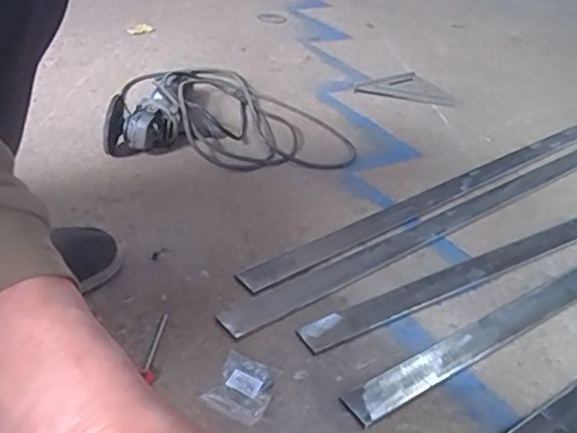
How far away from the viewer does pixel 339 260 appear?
0.76 meters

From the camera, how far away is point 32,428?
0.23 m

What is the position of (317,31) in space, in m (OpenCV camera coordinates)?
(0.083, -0.535, 1.692)

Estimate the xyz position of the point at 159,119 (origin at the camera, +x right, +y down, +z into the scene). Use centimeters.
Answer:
(-20.6, -15.6, 95.1)

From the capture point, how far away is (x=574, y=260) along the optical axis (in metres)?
0.81

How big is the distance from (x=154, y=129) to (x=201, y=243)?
0.847ft

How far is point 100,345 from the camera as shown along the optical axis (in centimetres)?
24.8

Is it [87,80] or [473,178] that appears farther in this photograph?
[87,80]

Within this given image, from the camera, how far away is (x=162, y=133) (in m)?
0.96

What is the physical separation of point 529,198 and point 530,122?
377 mm

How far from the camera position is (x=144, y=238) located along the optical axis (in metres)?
0.78

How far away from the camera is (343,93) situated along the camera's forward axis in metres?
1.27

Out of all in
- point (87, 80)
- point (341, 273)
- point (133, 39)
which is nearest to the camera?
point (341, 273)

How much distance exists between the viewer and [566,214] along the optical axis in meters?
0.90

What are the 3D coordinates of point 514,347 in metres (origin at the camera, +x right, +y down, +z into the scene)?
(0.255, 0.147, 0.652)

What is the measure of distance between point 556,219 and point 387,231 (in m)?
0.29

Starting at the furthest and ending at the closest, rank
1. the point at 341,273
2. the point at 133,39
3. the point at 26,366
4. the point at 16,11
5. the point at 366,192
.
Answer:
the point at 133,39, the point at 366,192, the point at 341,273, the point at 16,11, the point at 26,366

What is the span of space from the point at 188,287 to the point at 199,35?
3.285ft

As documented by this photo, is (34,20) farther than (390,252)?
No

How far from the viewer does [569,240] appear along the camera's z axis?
841 millimetres

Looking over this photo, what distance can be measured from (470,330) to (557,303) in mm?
128

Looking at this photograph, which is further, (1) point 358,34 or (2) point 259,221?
(1) point 358,34

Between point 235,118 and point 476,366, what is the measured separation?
69.1cm
